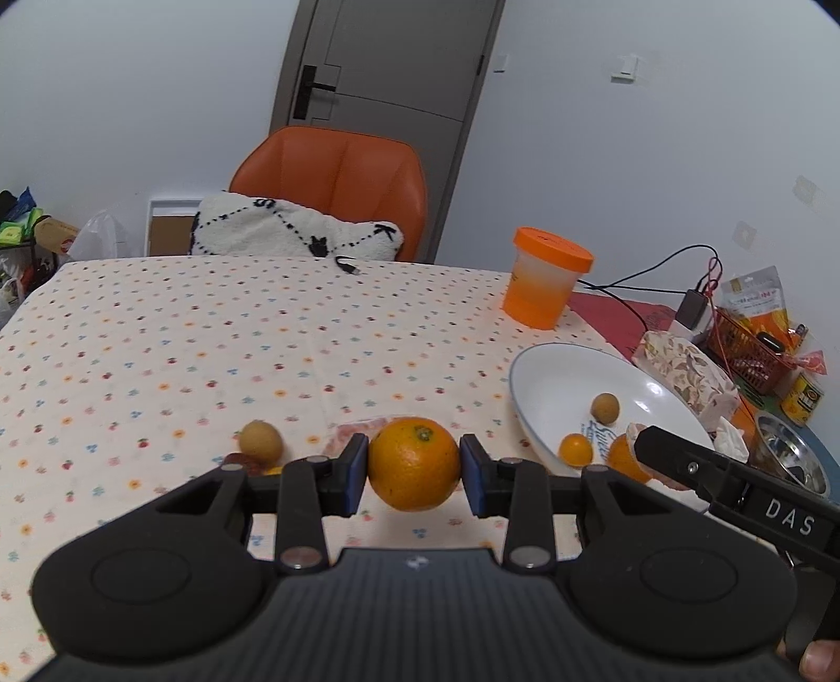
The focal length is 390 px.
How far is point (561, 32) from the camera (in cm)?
98.8
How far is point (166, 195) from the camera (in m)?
1.26
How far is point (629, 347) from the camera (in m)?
0.49
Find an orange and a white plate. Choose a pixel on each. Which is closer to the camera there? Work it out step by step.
Orange: at (413, 462), depth ≈ 13.1 cm
White plate: at (546, 377), depth ≈ 32.5 cm
Comparison: 13.1 < 32.5
Closer: orange
